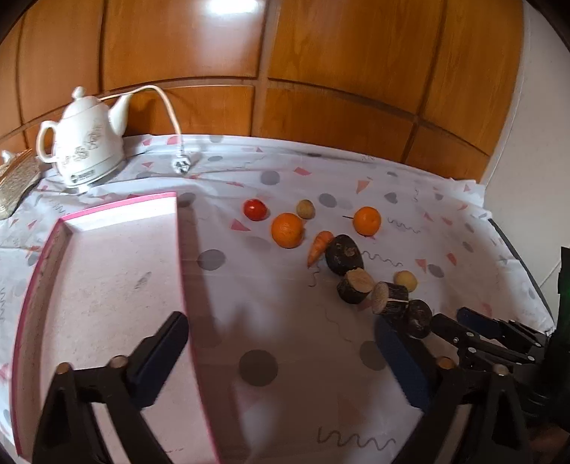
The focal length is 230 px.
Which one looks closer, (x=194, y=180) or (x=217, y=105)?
(x=194, y=180)

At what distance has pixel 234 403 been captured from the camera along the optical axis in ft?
0.418

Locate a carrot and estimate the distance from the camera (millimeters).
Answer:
(320, 246), 261 millimeters

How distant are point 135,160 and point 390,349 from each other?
51.3 cm

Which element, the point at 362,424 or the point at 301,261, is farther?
the point at 301,261

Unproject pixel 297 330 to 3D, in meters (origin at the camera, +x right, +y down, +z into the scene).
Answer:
(0.011, 0.085, 0.185)

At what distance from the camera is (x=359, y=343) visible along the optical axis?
182 millimetres

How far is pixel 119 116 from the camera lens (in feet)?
0.985

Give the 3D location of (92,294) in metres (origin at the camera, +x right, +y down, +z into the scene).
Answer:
(-0.193, 0.059, 0.163)

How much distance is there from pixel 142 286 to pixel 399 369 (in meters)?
0.217

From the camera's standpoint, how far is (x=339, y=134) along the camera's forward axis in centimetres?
48.6

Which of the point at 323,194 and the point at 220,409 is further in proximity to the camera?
the point at 323,194

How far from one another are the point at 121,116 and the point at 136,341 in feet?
1.282

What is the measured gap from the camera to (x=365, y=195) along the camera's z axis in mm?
390

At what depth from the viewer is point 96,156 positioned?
0.940ft

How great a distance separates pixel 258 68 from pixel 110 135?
31.5 cm

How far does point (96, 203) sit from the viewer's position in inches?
10.34

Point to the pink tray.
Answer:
(41, 270)

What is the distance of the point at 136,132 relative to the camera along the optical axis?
414 mm
